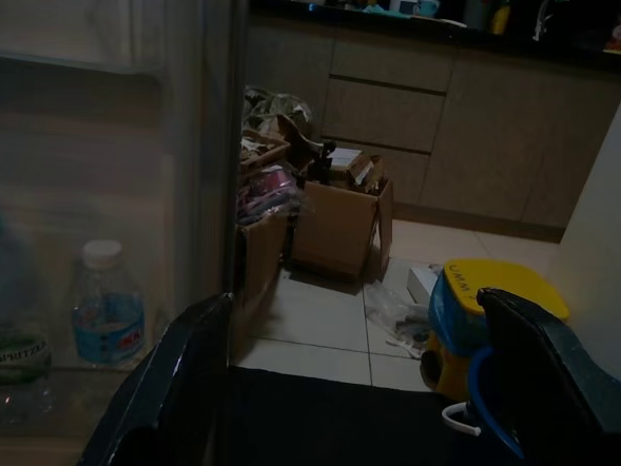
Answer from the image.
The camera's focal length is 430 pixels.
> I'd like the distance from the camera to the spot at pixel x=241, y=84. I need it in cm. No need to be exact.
35
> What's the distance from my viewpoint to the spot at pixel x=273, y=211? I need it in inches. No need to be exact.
35
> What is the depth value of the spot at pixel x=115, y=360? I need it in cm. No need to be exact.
34
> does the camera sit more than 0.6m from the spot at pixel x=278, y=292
yes
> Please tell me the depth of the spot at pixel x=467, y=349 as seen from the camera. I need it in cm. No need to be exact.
82
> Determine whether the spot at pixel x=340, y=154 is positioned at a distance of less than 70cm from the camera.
no
